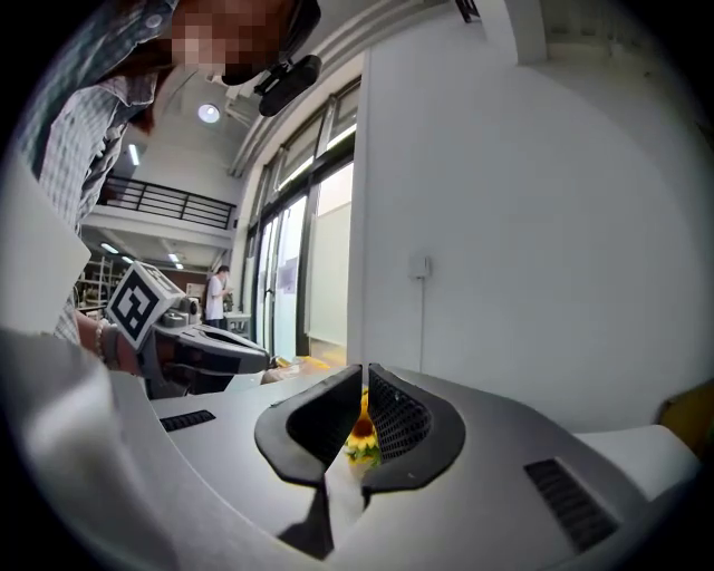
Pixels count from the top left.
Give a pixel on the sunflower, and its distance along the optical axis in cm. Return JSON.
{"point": [362, 429], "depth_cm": 24.1}
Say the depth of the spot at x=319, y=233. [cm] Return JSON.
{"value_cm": 163.5}
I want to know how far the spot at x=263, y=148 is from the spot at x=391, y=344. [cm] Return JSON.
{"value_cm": 462.7}
